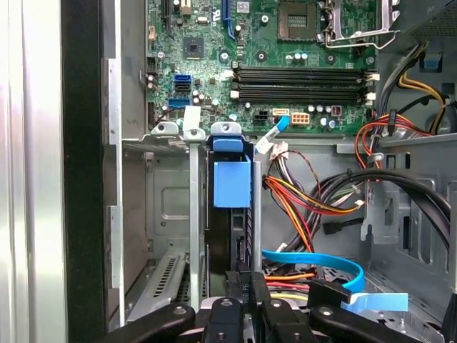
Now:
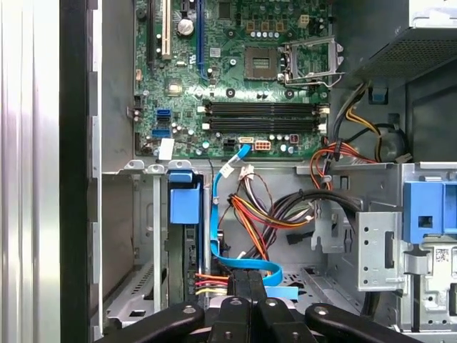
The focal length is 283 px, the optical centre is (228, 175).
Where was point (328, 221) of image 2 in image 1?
[381, 207]
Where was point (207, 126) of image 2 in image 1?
[236, 94]
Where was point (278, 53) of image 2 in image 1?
[317, 9]
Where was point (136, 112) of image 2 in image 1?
[150, 77]
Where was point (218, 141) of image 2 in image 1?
[247, 113]
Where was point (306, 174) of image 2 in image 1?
[347, 152]
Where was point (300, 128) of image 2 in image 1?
[343, 99]
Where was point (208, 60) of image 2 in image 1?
[234, 16]
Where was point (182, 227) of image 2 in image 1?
[227, 212]
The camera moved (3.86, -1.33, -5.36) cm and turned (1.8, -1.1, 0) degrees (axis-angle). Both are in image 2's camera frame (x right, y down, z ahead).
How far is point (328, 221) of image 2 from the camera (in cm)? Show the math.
Same point in image 1: (381, 207)
Lens distortion: small
With the camera's turn undone = (381, 207) rotated by (-1.8, 1.1, 0) degrees = (389, 216)
Disparity in x = 389 - 328 = 61 px
Pixels from centre = 389 - 228 = 161 px
Depth = (focal length × move right - pixels from centre × move ahead) / disparity = (283 × 3.86 - 161 × (-5.36)) / 61 = (1092.38 - (-862.96)) / 61 = 1955.34 / 61 = 32.1 cm
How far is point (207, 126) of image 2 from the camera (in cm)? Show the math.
Same point in image 1: (236, 94)
Lens distortion: small
With the camera's turn undone = (236, 94) rotated by (-1.8, 1.1, 0) degrees = (241, 103)
Disparity in x = 241 - 207 = 34 px
Pixels from centre = 241 - 228 = 13 px
Depth = (focal length × move right - pixels from centre × move ahead) / disparity = (283 × 3.86 - 13 × (-5.36)) / 34 = (1092.38 - (-69.68)) / 34 = 1162.06 / 34 = 34.2 cm
